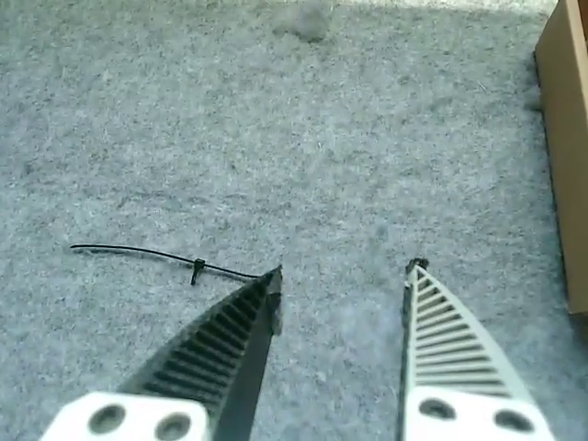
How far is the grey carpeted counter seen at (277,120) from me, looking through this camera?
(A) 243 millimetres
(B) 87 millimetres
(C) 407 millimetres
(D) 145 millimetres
A
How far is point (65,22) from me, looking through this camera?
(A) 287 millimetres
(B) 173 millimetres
A
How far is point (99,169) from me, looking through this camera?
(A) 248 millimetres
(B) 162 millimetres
A
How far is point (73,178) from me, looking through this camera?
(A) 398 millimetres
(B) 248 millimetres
B
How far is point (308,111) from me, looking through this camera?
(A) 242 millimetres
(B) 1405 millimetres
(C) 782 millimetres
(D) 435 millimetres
A
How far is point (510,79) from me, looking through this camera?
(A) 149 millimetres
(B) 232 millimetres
B
